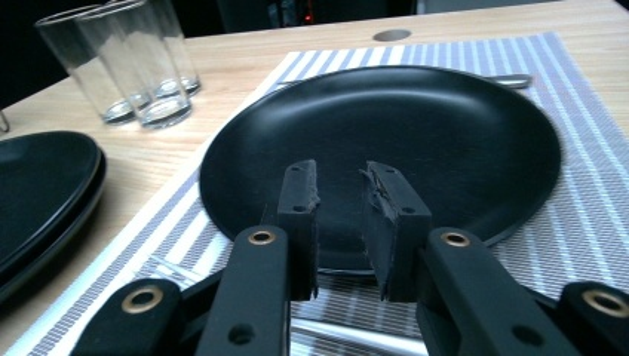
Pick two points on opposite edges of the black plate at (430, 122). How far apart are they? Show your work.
Real size ≈ 19.4 cm
Opposite edges: (206, 209), (549, 123)
Size in the image = sqrt((549 - 206)^2 + (209 - 123)^2) = 354 px
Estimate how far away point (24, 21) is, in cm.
107.3
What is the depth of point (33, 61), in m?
1.102
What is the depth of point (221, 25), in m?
1.407
